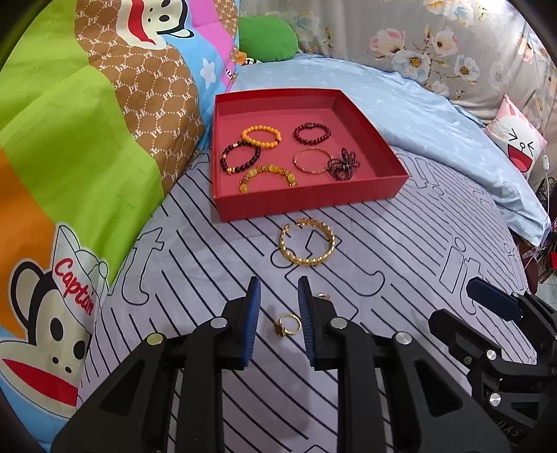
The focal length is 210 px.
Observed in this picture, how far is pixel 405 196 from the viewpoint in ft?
0.942

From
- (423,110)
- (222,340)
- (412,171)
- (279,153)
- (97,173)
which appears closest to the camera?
(222,340)

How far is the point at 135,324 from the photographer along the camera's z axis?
0.515ft

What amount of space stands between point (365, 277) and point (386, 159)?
17.8 cm

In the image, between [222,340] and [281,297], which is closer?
[222,340]

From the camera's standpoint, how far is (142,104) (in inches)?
8.23

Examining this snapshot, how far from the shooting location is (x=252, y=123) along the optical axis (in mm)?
344

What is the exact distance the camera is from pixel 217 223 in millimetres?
239

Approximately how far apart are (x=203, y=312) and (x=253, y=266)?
0.067 m

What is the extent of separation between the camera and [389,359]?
62mm

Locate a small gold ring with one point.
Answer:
[288, 325]

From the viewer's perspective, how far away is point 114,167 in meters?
0.193

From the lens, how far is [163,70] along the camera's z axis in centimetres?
21.7

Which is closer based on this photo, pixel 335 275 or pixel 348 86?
pixel 335 275

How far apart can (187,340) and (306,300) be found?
5.7 centimetres

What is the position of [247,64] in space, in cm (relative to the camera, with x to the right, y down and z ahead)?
(-12.0, -63.3, 65.9)

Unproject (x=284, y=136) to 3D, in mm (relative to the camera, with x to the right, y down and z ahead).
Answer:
(11, -148, 329)

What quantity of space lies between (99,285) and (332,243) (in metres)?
0.272

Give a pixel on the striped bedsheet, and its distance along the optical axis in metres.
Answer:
(400, 244), 0.231 metres
